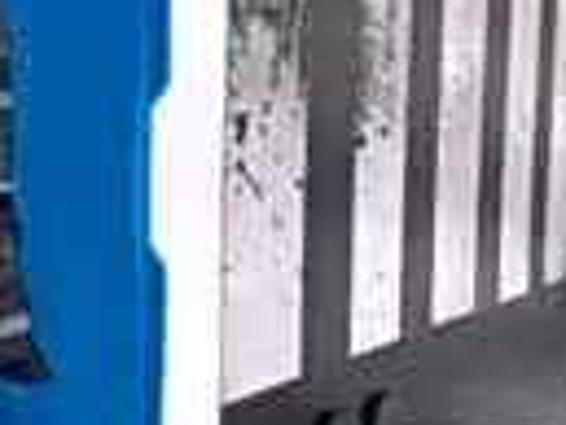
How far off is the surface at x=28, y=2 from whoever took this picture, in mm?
478 millimeters
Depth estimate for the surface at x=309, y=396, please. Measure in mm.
2550 millimeters
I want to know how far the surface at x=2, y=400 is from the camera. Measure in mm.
479 millimeters
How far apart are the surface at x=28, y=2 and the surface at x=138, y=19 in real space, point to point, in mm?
57 millimeters
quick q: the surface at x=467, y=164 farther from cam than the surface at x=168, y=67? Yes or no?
yes
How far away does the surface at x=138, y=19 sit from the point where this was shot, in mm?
465 millimeters
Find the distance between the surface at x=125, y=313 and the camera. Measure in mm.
472 millimeters
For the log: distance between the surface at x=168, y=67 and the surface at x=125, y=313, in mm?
124 millimeters
